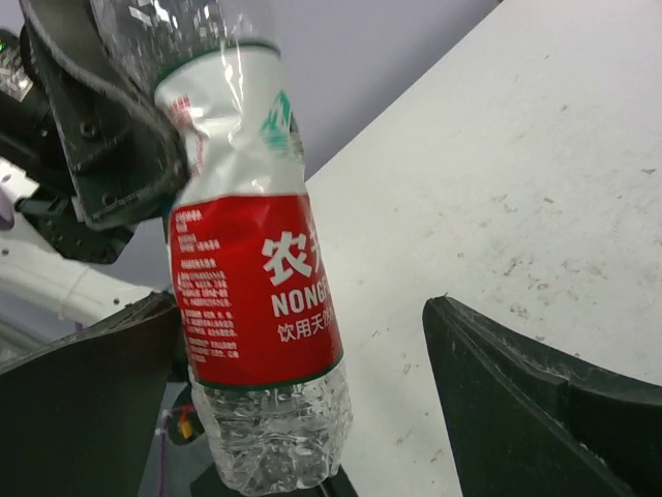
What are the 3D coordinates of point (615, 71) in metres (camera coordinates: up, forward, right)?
(0.218, 0.565, 0.351)

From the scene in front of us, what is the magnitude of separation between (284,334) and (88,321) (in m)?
0.425

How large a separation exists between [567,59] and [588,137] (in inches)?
6.83

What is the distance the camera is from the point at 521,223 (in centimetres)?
49.8

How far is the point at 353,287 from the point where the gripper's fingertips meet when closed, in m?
0.427

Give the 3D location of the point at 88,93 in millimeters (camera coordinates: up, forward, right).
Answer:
(60, 169, -95)

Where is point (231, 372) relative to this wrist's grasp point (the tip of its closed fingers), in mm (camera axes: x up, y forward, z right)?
(-16, -27, -17)

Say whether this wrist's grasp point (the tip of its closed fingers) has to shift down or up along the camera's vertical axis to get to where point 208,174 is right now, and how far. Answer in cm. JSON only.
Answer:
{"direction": "up", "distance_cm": 3.8}

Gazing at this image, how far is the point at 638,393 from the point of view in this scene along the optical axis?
70 mm

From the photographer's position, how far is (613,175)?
0.474 meters

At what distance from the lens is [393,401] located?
444 mm

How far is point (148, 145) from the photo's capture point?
5.36 inches

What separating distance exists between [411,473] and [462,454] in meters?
0.311

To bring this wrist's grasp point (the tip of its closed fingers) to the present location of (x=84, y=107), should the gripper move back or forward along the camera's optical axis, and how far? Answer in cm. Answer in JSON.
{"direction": "forward", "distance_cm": 1.9}

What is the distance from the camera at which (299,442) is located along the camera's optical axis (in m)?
0.129

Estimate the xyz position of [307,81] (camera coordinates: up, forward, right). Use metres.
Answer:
(0.287, 0.768, -0.041)

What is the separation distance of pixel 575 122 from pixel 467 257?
0.714 ft

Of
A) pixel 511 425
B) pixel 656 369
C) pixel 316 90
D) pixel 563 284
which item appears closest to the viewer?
pixel 511 425

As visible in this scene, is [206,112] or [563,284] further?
[563,284]

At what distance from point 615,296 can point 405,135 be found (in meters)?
0.417

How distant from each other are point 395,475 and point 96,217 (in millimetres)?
345

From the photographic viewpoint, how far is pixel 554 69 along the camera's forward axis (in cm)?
62.9

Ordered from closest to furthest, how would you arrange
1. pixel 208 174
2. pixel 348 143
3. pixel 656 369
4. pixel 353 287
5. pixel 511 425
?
pixel 511 425
pixel 208 174
pixel 656 369
pixel 353 287
pixel 348 143

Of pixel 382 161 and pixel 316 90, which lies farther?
pixel 316 90

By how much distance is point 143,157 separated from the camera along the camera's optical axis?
15.0 cm

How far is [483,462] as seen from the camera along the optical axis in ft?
0.337

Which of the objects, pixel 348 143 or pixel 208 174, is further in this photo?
pixel 348 143
